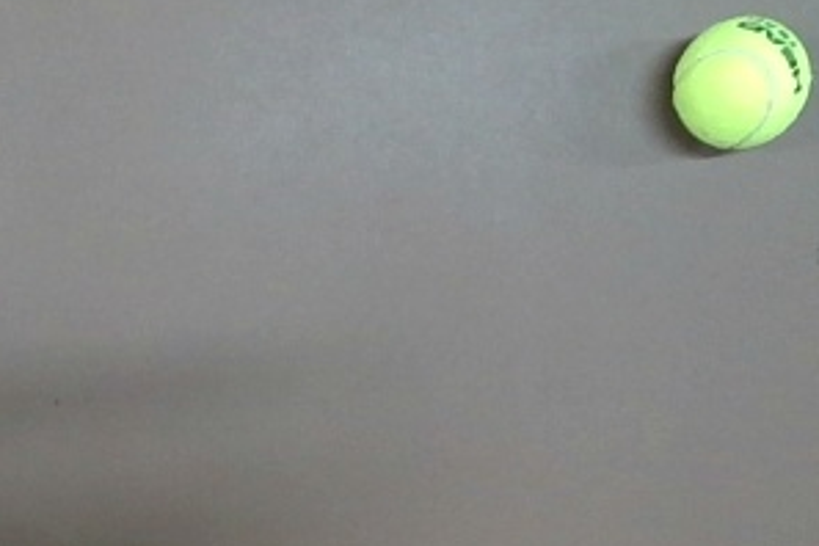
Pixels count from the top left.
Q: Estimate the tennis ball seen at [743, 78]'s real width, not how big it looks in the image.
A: roughly 6.7 centimetres
